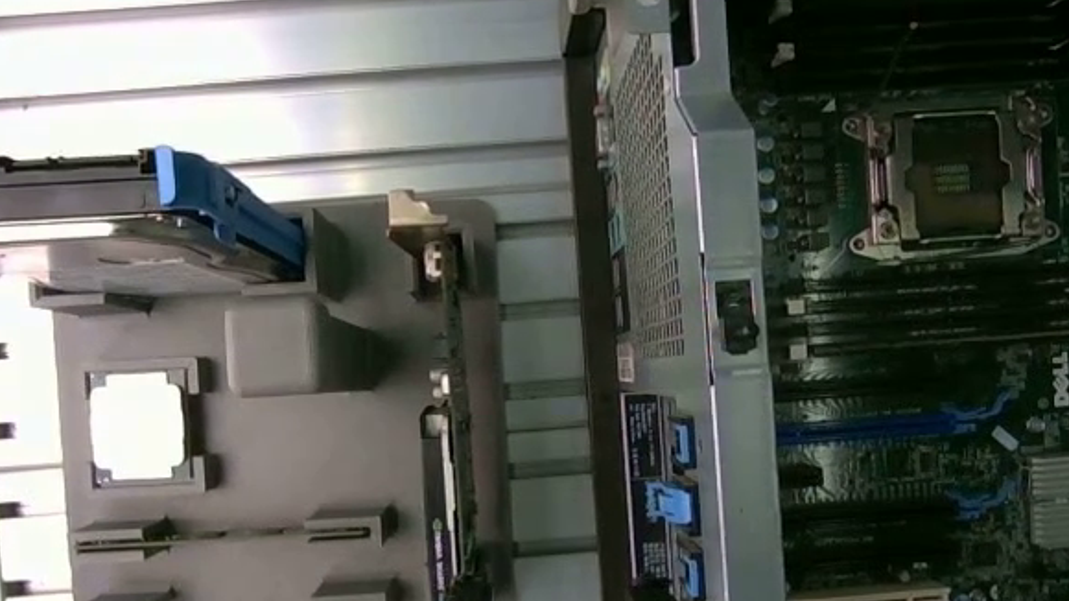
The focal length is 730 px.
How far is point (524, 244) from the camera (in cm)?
36.1
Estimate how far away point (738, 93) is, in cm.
33.9
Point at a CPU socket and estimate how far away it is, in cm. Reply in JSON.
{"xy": [953, 164], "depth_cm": 34.1}
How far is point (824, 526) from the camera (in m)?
0.35
